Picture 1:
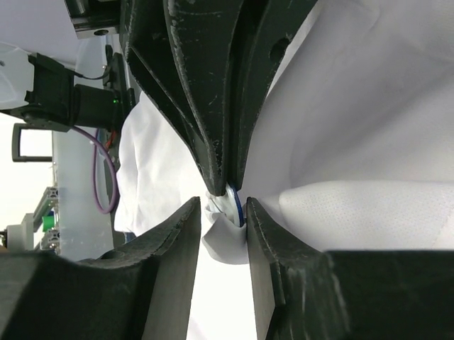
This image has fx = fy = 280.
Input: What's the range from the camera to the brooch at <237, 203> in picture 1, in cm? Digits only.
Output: 13.8
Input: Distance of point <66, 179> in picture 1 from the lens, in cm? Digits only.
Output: 70.5
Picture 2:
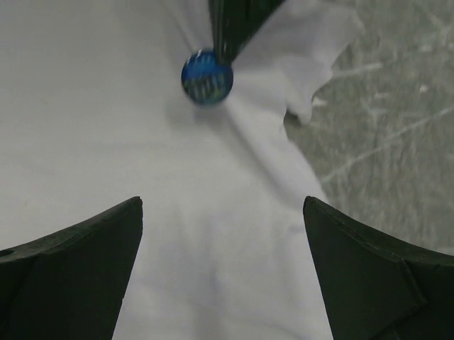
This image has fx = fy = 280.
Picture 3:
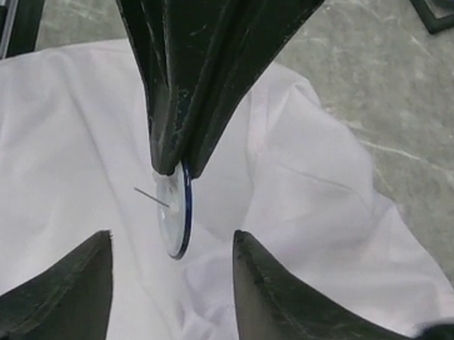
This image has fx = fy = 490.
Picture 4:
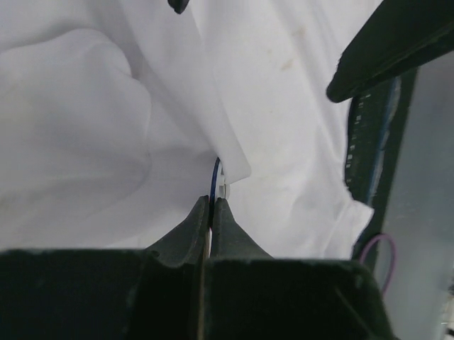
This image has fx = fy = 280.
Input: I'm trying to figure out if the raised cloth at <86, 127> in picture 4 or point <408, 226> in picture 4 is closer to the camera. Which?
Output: raised cloth at <86, 127> in picture 4
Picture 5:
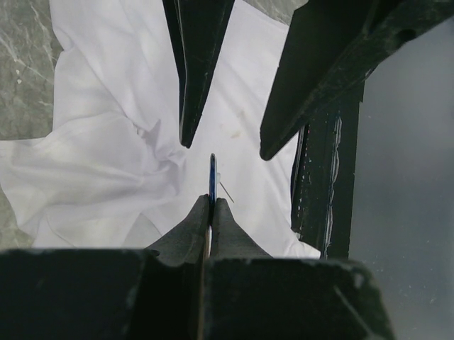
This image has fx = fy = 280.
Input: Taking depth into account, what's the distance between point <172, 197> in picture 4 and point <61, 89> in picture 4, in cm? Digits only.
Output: 10.7
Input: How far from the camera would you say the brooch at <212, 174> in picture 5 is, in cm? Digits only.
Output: 14.3
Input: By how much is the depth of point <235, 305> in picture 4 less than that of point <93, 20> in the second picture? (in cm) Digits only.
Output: 21.1
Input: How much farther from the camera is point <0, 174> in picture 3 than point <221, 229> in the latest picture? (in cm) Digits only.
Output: 29.2
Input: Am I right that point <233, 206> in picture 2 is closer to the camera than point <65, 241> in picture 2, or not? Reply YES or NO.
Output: NO
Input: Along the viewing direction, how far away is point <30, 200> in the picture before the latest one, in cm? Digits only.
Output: 18.6
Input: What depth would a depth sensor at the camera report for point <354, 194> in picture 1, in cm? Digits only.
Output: 13.7
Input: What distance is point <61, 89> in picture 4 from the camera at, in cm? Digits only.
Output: 18.1
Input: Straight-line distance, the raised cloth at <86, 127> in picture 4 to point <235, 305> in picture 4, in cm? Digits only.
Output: 19.6
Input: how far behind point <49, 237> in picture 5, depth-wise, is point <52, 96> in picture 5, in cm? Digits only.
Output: 6.3
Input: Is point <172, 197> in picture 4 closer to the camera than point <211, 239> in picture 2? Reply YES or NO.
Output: YES
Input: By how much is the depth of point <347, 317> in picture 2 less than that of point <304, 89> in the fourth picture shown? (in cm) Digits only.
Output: 20.5
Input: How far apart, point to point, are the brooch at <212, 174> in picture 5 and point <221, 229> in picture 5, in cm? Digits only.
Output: 4.9
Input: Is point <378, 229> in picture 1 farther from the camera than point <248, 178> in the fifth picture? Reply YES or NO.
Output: NO
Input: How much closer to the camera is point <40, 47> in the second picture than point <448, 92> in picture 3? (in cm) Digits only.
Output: 17.2
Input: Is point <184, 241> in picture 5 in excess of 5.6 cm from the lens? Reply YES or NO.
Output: YES
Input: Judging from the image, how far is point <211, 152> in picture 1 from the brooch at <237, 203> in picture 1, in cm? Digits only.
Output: 3.2
